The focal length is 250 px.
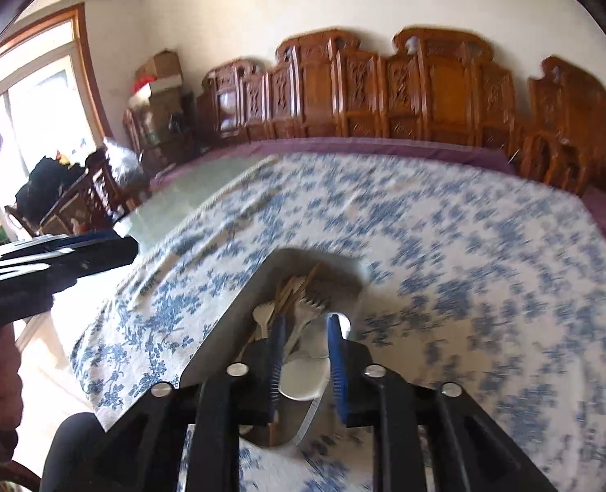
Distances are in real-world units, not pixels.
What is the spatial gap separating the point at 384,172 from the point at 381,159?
0.097 m

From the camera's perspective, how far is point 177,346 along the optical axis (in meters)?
0.272

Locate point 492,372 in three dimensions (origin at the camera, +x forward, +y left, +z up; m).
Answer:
(0.174, -0.191, -0.124)

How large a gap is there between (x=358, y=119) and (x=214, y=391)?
4.530 ft

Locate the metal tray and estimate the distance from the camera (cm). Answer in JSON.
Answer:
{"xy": [222, 332], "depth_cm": 23.3}

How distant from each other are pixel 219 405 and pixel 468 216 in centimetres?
46.0

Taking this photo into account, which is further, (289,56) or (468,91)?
(289,56)

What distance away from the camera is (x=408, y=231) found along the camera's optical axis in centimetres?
37.3

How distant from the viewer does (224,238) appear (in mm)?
449

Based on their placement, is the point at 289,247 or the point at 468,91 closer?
the point at 289,247

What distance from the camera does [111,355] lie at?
0.271m

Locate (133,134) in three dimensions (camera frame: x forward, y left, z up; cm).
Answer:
(150.4, 132.9, 90.0)

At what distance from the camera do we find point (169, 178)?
133.3 cm

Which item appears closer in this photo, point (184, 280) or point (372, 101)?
point (184, 280)

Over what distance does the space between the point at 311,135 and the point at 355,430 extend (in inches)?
57.00

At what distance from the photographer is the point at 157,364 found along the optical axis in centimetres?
25.5

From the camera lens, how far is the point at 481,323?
22.2 centimetres

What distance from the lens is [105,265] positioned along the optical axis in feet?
0.367
